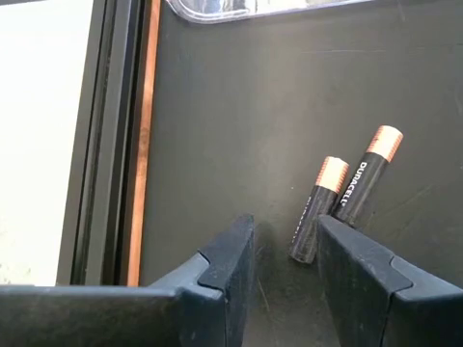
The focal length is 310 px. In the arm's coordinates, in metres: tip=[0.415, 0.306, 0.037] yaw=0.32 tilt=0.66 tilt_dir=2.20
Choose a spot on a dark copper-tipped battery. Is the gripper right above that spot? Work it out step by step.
Dark copper-tipped battery: at (328, 184)
Spot straight below the gripper: (294, 236)
Offset right in the picture ≈ 0.015 m
Offset up in the picture ≈ 0.020 m
Picture right, in the arm's axes = (cos(yaw), sin(yaw)) = (cos(0.32), sin(0.32)) = (0.949, 0.315)
Picture up, in the arm's axes = (-sin(yaw), cos(yaw)) = (-0.315, 0.949)
Move = offset right × picture right + offset up × picture up = 0.015 × (0.949, 0.315) + 0.020 × (-0.315, 0.949) = (0.008, 0.024) m
New position = tip + move = (0.415, 0.306) + (0.008, 0.024) = (0.423, 0.330) m
Distance to move = √(0.008² + 0.024²) = 0.025 m
Lined up (within 0.02 m)? 0.025 ≥ 0.02, so no
